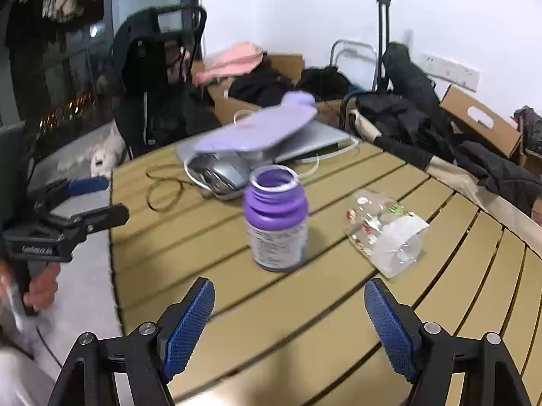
(1) Which statement about distance from the camera is true: the bottle at [276, 221] is nearer or the mouse at [227, 172] is nearer?
Solution: The bottle is nearer
(2) If someone wrongly assumed the slatted worktop at [332, 340] and the mouse at [227, 172] were equally far from the camera, would they overestimate or underestimate how big the slatted worktop at [332, 340] is compared with the mouse at [227, 172]?
Solution: Overestimate
(3) To push the mouse at [227, 172] away from the slatted worktop at [332, 340], which side of the mouse at [227, 172] does my hand go on, left or right, from the camera's view?
Solution: Right
(4) Which side of the mouse at [227, 172] is the midpoint between the mouse at [227, 172] and the slatted worktop at [332, 340], left or right?
Solution: Right
